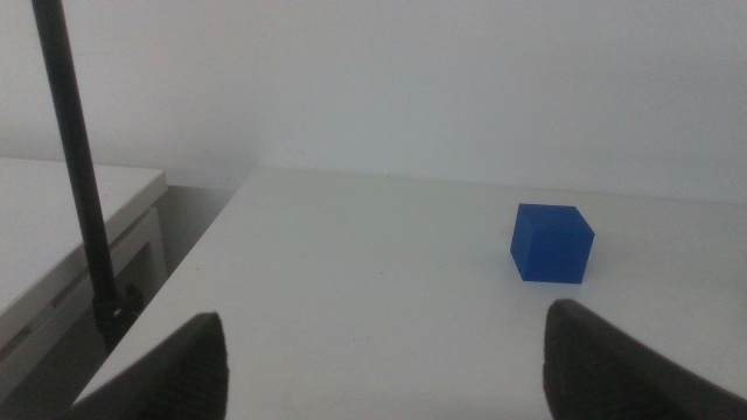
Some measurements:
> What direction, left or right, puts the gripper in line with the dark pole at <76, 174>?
For the dark pole at <76, 174>, it's left.
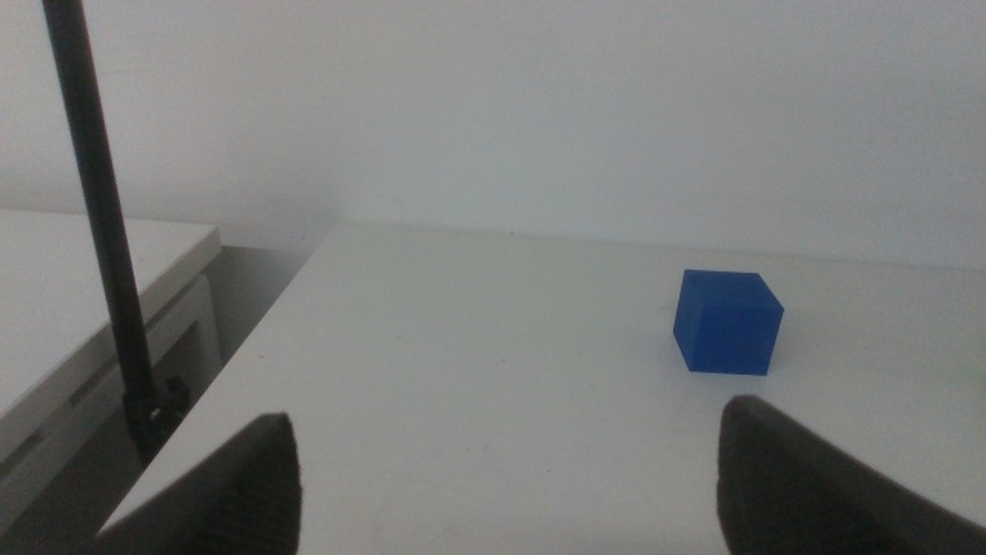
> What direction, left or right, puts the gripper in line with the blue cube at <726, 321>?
For the blue cube at <726, 321>, it's right.
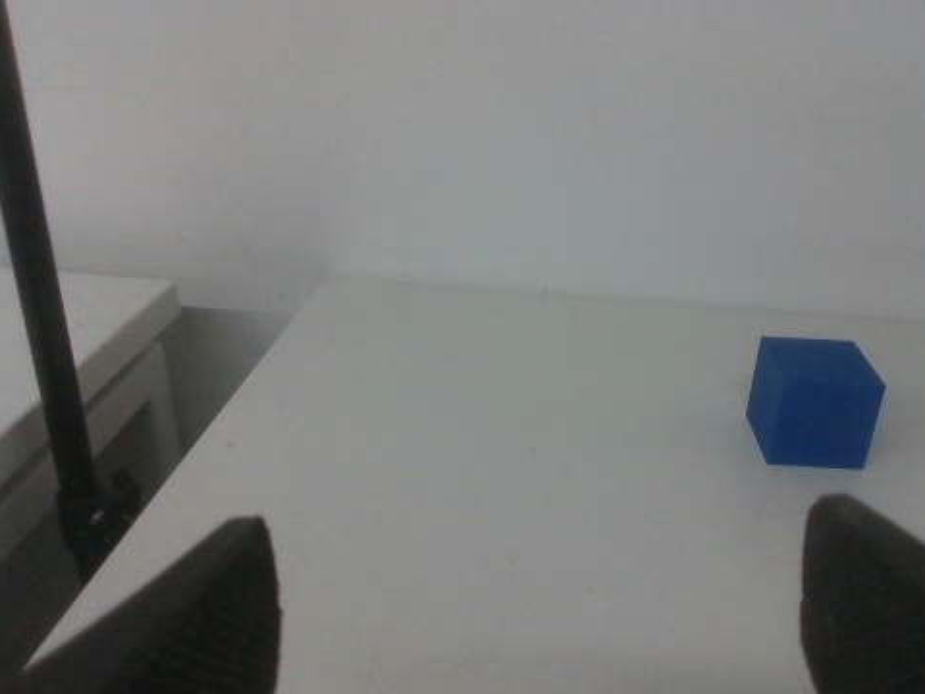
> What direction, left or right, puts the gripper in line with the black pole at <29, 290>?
For the black pole at <29, 290>, it's left.
